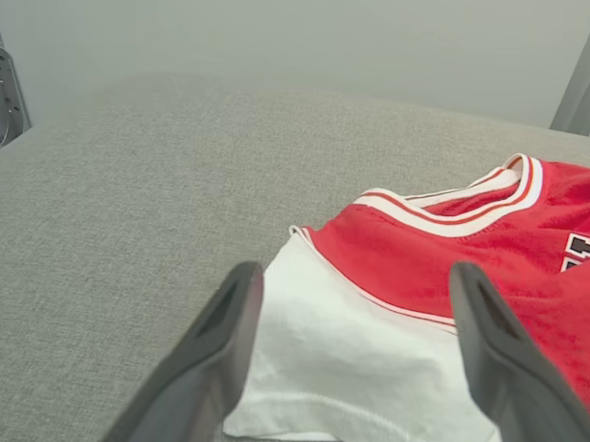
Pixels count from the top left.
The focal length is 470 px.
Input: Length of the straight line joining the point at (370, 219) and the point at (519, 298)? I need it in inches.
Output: Roughly 4 in.
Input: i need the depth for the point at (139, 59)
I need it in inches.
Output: Roughly 33 in.
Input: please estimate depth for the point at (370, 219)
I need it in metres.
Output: That's 0.28 m.
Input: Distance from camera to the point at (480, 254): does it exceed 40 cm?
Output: no
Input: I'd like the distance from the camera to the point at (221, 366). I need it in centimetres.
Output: It's roughly 8 cm from the lens.
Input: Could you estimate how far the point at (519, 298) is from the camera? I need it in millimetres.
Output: That's 212 mm.
